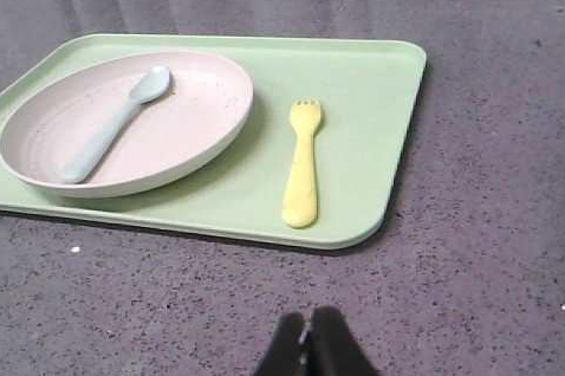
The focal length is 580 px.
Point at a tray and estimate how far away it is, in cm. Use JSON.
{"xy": [364, 82], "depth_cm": 50.3}
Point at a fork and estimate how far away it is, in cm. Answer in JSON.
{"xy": [299, 206], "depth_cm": 37.6}
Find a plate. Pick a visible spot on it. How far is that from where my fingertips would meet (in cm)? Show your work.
Where the fingertips would meet: pixel (322, 355), depth: about 11.7 cm
Plate: pixel (181, 131), depth: about 46.5 cm
Ahead = object depth - fingertip depth = 46.5 - 11.7 = 34.8 cm
Right of the fingertips: about -10.4 cm
Down from the fingertips: about -8.3 cm
Straight-line distance = sqrt(ahead^2 + right^2 + down^2) = sqrt(34.8^2 + (-10.4)^2 + (-8.3)^2) = 37.3 cm
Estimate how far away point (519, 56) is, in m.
0.51
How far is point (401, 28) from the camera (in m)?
0.58
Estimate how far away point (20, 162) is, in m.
0.43
